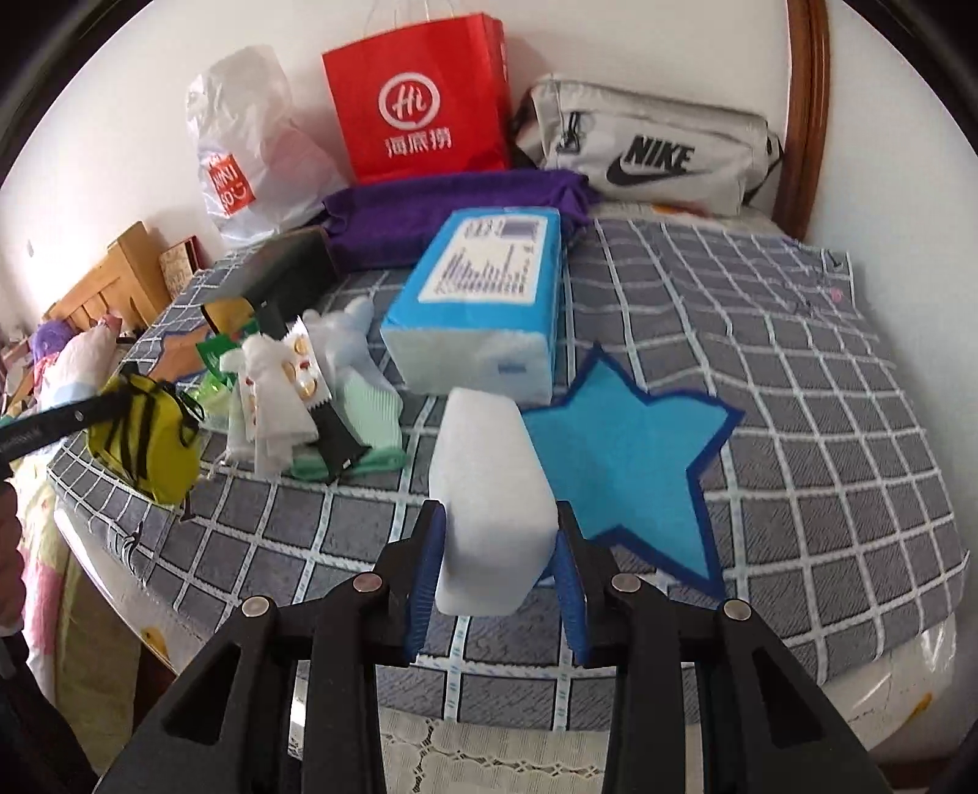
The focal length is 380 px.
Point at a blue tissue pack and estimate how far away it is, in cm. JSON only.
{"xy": [483, 294], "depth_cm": 19.3}
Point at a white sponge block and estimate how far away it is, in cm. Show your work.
Pixel: (489, 489)
Endpoints: (442, 504), (554, 498)
Apparent size = sqrt((554 - 442)^2 + (504 - 498)^2) = 112 px
Actual size: about 3.5 cm
Depth = focal length * actual size / apparent size = 380 * 3.5 / 112 = 11.9 cm
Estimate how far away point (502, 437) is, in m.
0.133
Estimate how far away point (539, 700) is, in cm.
11.7
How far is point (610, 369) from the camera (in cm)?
22.6
